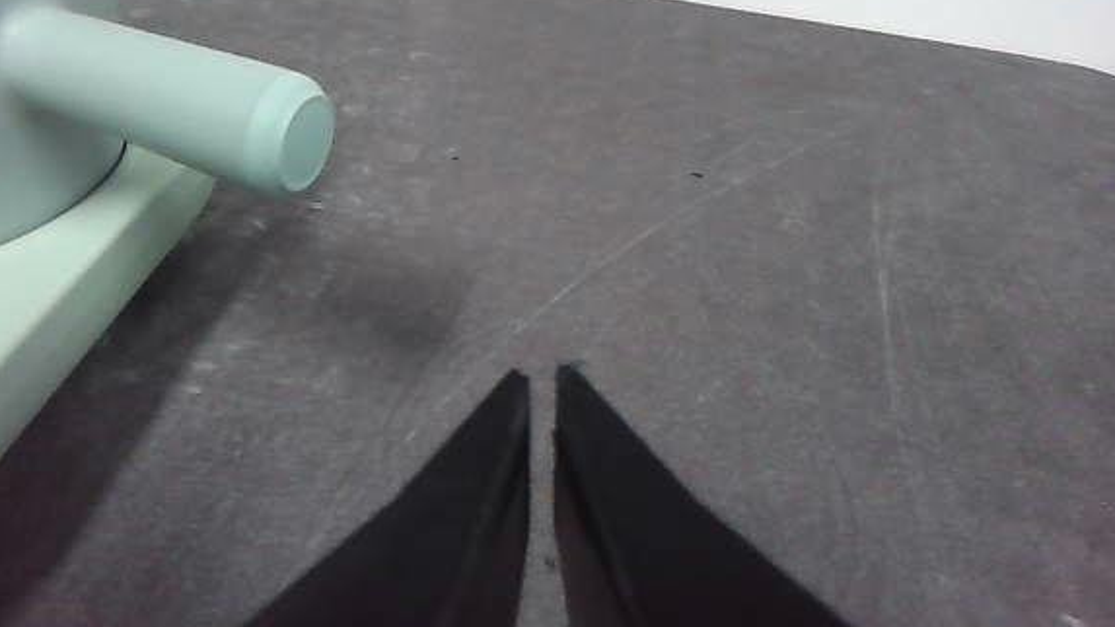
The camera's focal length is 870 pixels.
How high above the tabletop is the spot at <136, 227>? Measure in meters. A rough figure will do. 0.05 m
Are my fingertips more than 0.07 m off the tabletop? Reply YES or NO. YES
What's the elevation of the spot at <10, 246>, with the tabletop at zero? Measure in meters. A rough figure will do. 0.06 m
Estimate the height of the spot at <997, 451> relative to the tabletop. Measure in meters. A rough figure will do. 0.00 m
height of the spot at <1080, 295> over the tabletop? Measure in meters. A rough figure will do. 0.00 m
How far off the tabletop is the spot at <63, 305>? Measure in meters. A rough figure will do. 0.05 m
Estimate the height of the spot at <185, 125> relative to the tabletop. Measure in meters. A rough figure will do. 0.11 m
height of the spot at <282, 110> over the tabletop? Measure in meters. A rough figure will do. 0.12 m
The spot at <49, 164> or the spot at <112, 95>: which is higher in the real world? the spot at <112, 95>
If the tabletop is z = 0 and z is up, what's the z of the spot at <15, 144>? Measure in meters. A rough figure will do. 0.09 m
